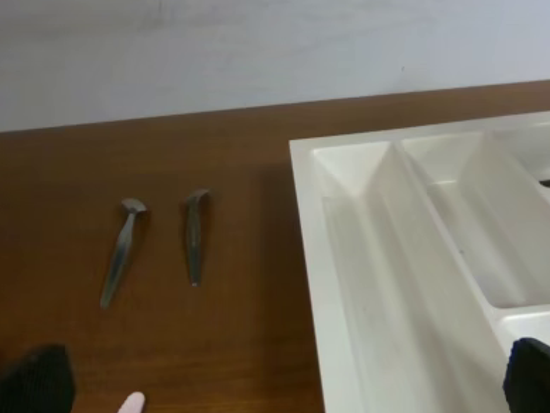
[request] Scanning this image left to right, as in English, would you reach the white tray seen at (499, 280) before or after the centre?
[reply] after
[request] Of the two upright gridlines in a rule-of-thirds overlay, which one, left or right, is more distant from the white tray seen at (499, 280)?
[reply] left
